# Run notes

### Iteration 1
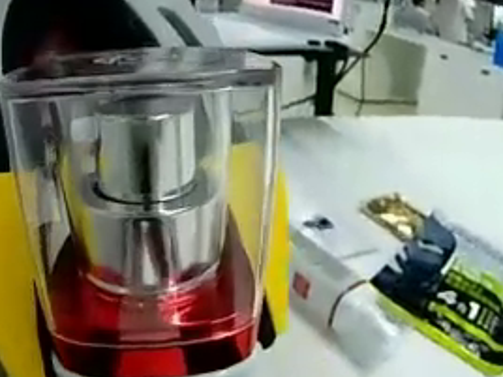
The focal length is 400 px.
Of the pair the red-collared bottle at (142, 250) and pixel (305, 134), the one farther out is pixel (305, 134).
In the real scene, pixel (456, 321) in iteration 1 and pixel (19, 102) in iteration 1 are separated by 278 mm, point to point.
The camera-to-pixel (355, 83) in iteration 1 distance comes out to 3659 mm.

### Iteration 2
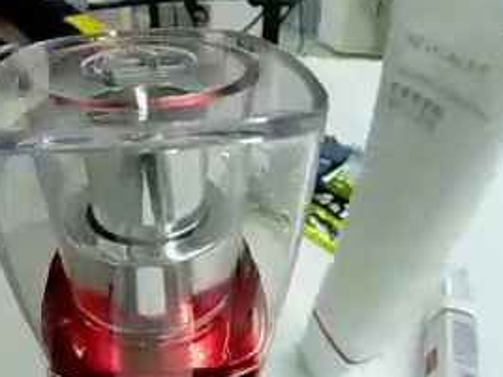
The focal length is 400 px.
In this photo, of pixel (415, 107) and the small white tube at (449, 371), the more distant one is the small white tube at (449, 371).

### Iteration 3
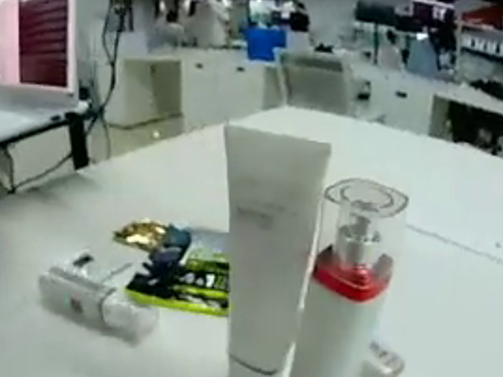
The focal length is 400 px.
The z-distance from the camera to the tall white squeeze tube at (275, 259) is 220 mm.
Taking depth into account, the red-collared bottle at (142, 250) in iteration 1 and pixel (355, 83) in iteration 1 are 3885 mm apart.
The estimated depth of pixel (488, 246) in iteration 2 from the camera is 305 mm.
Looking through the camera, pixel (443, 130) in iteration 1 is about 646 mm away.
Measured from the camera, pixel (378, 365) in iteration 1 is 208 mm away.
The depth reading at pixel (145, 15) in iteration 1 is 113 mm.
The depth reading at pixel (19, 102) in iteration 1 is 49 mm.
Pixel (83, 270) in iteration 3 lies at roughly 394 mm from the camera.
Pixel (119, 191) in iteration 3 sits 600 mm from the camera.
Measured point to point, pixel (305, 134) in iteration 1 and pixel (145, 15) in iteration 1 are 444 mm apart.
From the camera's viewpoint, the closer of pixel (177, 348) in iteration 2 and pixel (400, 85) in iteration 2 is pixel (177, 348) in iteration 2.
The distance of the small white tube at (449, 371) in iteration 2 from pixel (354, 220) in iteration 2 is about 99 mm.
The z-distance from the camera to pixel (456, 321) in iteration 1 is 238 mm.
